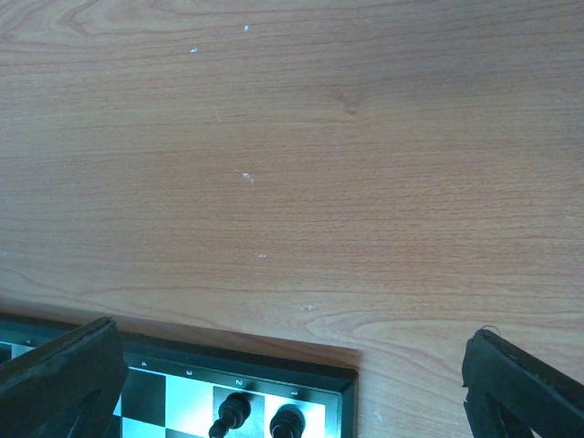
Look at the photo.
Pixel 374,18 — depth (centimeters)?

The depth of pixel 374,18 is 18.3 centimeters.

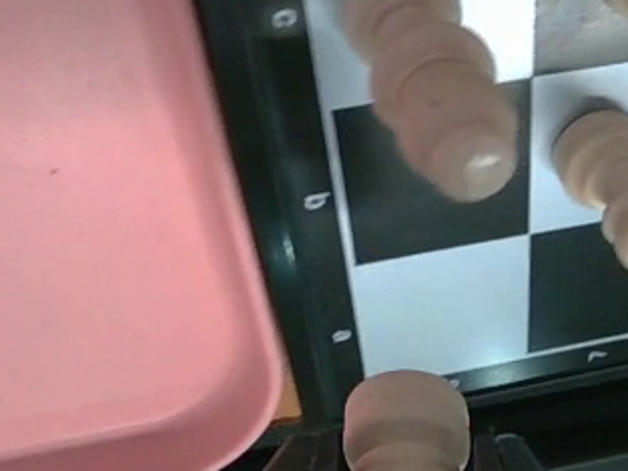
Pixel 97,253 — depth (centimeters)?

The depth of pixel 97,253 is 14.7 centimeters.

